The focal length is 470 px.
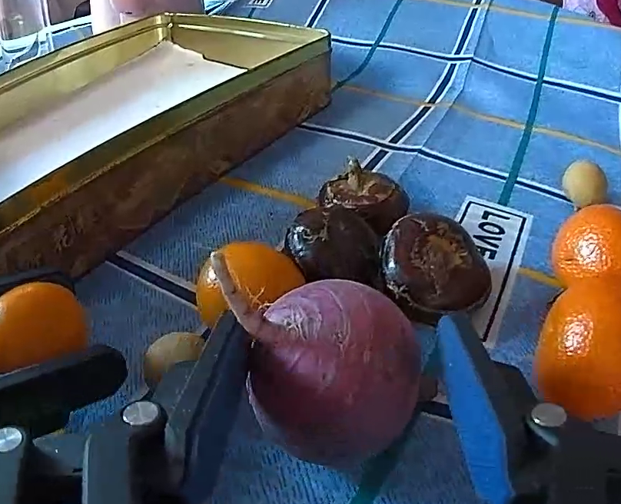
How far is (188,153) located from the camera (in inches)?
9.05

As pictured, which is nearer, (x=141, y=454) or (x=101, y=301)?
(x=141, y=454)

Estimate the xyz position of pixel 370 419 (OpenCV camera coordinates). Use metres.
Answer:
(0.013, 0.039, 0.104)

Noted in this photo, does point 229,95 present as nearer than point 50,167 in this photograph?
Yes

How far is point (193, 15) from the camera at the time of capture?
372 mm

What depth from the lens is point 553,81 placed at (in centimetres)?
33.8

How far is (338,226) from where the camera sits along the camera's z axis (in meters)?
0.177

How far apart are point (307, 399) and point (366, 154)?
0.200 metres

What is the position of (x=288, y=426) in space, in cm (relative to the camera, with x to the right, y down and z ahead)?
(-0.5, 4.1, 10.6)

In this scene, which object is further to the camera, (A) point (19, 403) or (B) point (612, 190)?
(B) point (612, 190)

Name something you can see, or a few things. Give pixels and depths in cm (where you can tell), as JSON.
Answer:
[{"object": "small tan fruit", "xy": [174, 356]}, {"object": "purple round onion", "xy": [336, 376], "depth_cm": 10.2}]

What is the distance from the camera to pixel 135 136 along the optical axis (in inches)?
7.74

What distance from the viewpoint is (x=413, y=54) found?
385mm

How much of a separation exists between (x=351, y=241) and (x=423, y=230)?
2.7 cm

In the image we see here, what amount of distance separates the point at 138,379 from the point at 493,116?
0.939 ft

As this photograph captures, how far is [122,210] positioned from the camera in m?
0.206

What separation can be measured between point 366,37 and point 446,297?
331mm

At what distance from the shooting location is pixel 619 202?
0.231 metres
